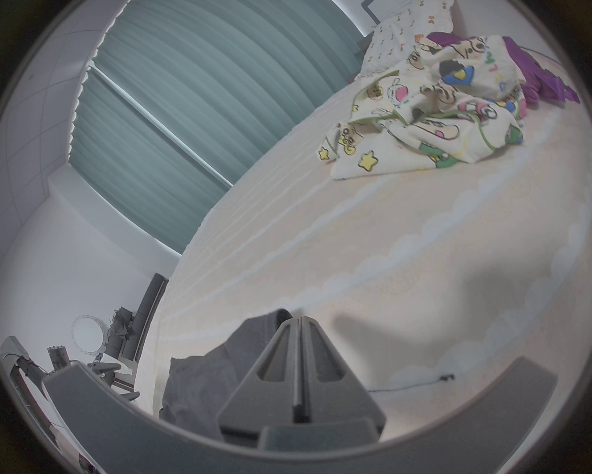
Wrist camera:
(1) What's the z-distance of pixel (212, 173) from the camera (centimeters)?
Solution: Approx. 140.6 centimeters.
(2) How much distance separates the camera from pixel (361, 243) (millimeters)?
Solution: Approx. 127 millimeters.
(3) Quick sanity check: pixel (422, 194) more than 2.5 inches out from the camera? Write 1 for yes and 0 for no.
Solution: 1
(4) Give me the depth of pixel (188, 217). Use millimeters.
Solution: Approx. 1744 millimeters.
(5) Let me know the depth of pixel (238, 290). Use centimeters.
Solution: Approx. 21.9 centimeters.
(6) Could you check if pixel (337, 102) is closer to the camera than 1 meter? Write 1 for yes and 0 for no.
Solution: 1
